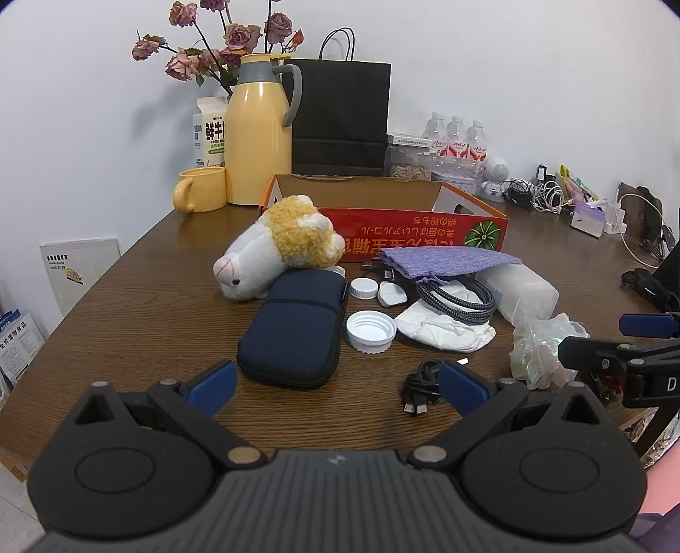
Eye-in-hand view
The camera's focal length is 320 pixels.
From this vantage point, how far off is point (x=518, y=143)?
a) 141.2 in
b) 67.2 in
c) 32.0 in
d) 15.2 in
c
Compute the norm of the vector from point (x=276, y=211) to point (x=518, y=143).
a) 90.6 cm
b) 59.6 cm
a
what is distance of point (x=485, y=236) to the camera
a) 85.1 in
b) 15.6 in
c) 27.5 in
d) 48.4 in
b
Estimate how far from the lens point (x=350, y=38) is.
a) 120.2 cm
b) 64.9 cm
b
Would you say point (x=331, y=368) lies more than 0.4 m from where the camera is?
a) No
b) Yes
a
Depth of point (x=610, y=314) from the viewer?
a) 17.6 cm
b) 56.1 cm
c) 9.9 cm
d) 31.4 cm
d
